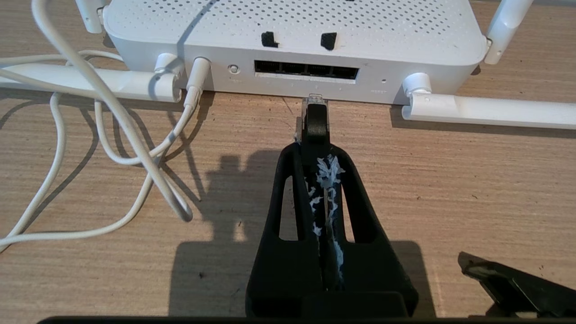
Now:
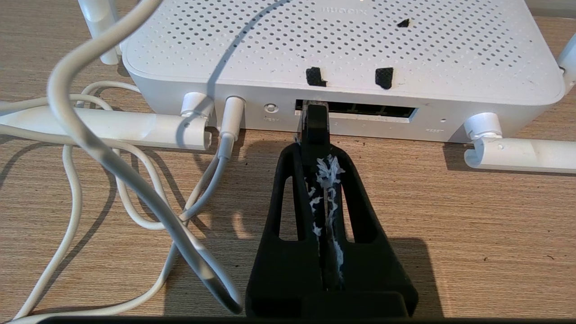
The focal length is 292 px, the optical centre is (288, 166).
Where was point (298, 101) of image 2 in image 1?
[256, 62]
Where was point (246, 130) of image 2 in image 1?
[215, 93]
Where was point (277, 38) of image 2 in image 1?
[239, 8]
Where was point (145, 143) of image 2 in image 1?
[122, 95]
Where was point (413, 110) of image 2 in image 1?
[356, 71]
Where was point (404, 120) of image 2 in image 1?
[351, 81]
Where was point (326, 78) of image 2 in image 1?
[278, 40]
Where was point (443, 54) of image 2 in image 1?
[382, 23]
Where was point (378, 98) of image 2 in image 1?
[323, 58]
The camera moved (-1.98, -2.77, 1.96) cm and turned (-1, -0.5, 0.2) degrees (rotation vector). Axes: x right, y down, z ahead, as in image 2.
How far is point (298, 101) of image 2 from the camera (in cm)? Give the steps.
In image 1: (256, 62)
Lens distortion: small
Without the rotation = (256, 62) rotated by (1, 0.5, -0.2) degrees = (258, 56)
Parallax in y = 56 - 101 = -45 px
Pixels from centre = 56 - 166 = -110 px
Depth = (focal length * move down - pixels from centre * move ahead) / parallax = (292 * (-2.77) - (-110) * 1.96) / (-45) = (-808.84 - (-215.6)) / (-45) = -593.24 / (-45) = 13.2 cm
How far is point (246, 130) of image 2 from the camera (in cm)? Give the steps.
In image 1: (215, 93)
Lens distortion: small
Without the rotation = (215, 93) rotated by (1, 0.5, -0.2) degrees = (217, 88)
Parallax in y = 88 - 130 = -42 px
Pixels from centre = 88 - 166 = -78 px
Depth = (focal length * move down - pixels from centre * move ahead) / parallax = (292 * (-2.77) - (-78) * 1.96) / (-42) = (-808.84 - (-152.88)) / (-42) = -655.96 / (-42) = 15.6 cm
